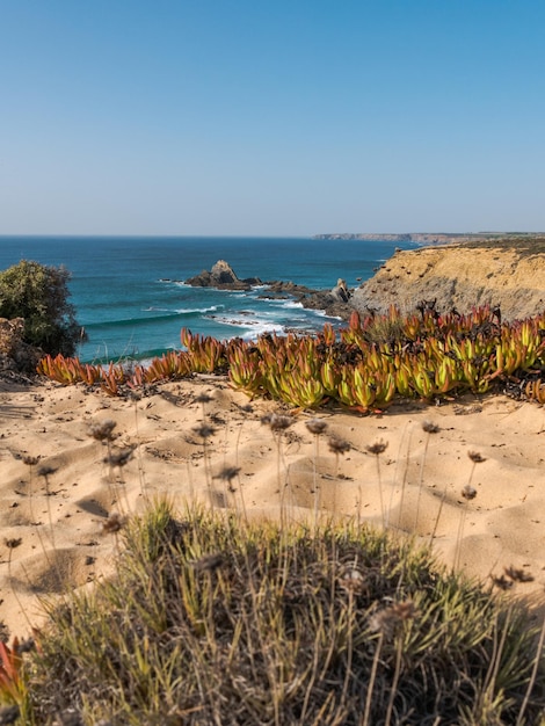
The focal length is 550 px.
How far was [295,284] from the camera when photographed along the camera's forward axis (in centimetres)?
6219

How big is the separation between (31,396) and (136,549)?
562 cm

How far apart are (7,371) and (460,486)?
7.03 meters

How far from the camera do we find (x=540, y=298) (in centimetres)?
2488

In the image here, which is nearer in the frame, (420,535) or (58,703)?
(58,703)

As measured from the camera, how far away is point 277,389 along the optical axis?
21.2 ft

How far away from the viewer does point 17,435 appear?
19.3 ft

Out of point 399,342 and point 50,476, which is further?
point 399,342

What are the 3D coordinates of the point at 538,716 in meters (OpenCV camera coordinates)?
(0.96, 1.27, 1.99)

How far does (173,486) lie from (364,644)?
2.72 metres

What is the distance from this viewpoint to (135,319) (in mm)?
42812

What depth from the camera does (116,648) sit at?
215 cm

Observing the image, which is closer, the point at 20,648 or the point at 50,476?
the point at 20,648

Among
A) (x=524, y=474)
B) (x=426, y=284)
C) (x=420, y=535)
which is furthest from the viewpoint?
(x=426, y=284)

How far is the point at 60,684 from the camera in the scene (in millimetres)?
2090

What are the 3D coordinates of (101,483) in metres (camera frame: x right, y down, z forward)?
(-1.46, 1.02, 4.73)

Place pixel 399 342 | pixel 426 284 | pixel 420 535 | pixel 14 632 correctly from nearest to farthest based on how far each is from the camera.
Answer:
pixel 14 632, pixel 420 535, pixel 399 342, pixel 426 284

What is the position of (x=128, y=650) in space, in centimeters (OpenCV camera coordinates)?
(-55, 109, 211)

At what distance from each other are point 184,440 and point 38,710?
3.65 m

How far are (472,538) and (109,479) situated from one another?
2893 millimetres

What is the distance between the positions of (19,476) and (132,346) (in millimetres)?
27565

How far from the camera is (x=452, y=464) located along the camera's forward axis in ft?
15.8

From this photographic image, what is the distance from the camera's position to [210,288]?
62344 millimetres
